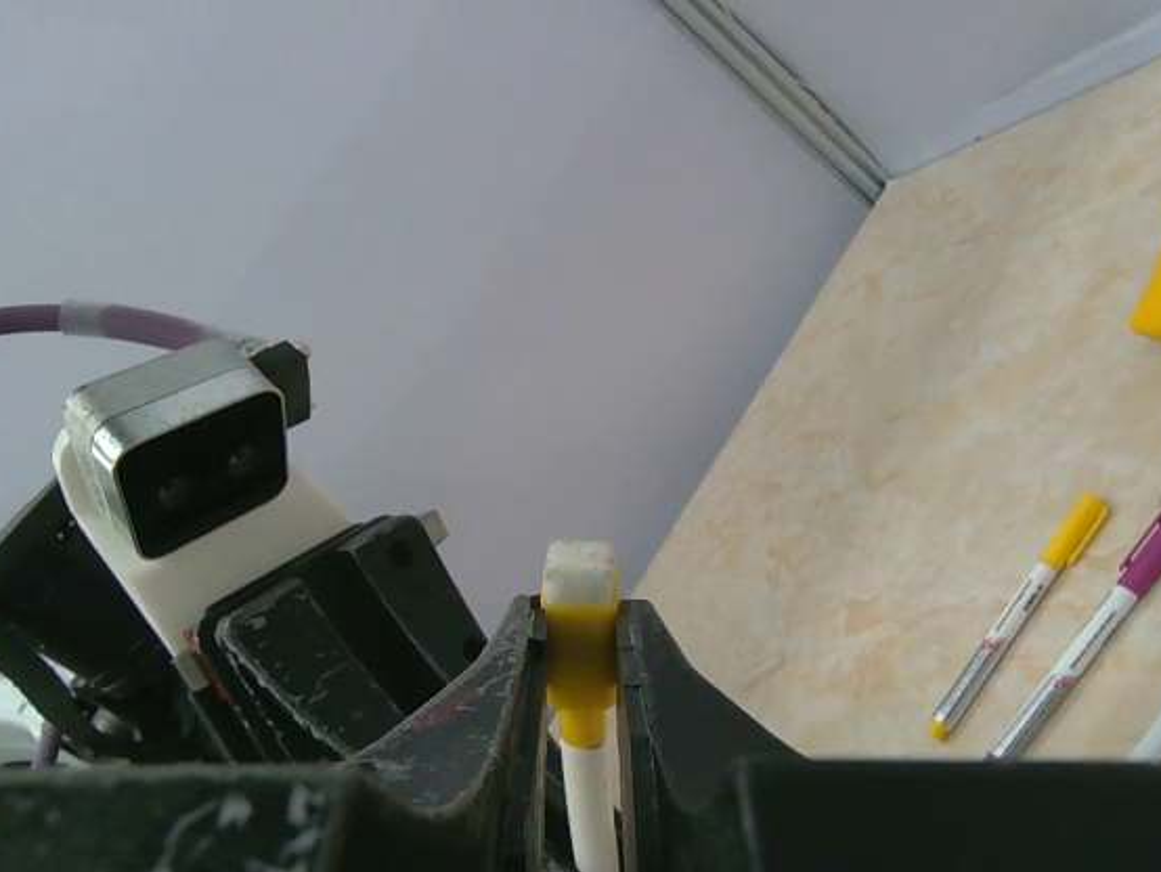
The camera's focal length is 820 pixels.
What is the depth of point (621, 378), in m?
0.84
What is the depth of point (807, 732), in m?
0.48
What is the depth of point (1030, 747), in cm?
35.7
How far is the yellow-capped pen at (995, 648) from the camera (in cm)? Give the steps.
Actual span ≈ 13.8 cm
Edge pixels: (935, 736), (1099, 500)
Apparent span = √((1099 − 935)² + (736 − 500)²) = 287 px
Depth = focal length × actual span ÷ apparent span = 820 × 13.8 ÷ 287 = 39.4 cm
